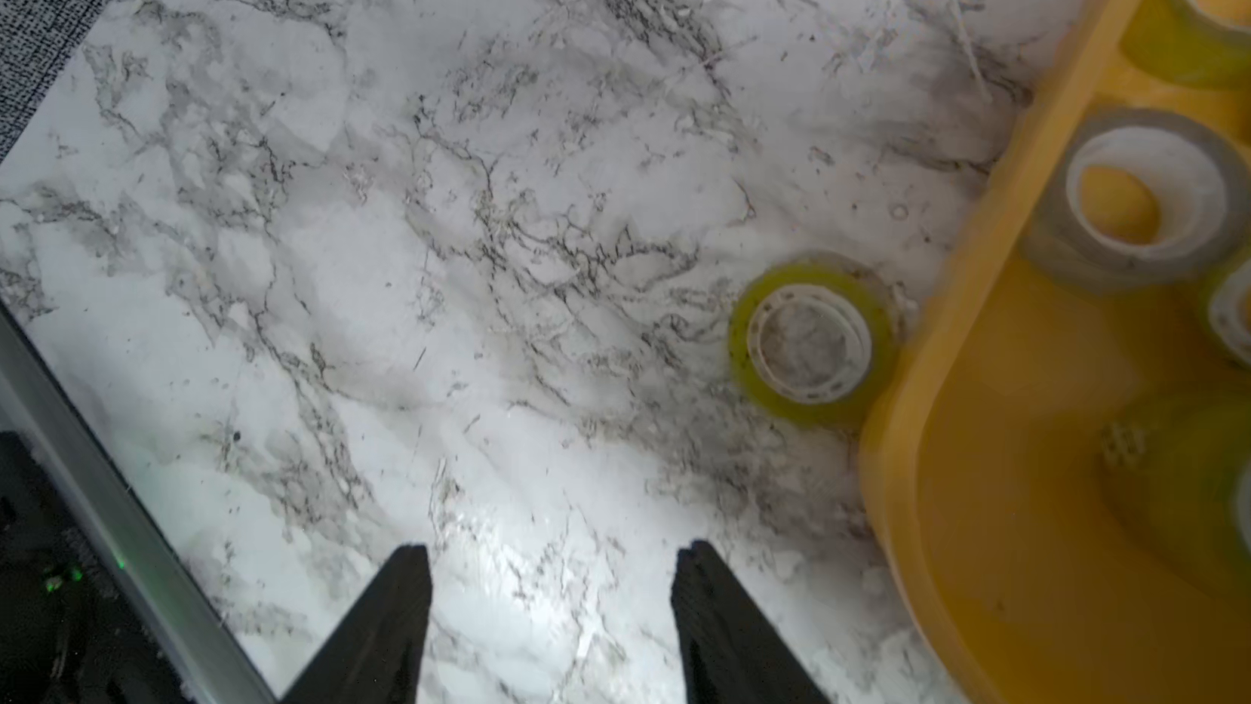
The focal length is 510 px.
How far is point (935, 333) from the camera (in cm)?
11.1
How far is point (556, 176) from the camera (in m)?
0.218
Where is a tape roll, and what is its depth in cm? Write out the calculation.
Location: (814, 323)
Edges: (785, 417), (842, 258)
Size in pixels = √((842 - 785)² + (417 - 258)²) = 169 px
Physical size ≈ 5.9 cm
Distance from the camera = focal length · physical size / size in pixels = 510 · 5.9 / 169 = 17.8 cm
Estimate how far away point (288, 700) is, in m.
0.062
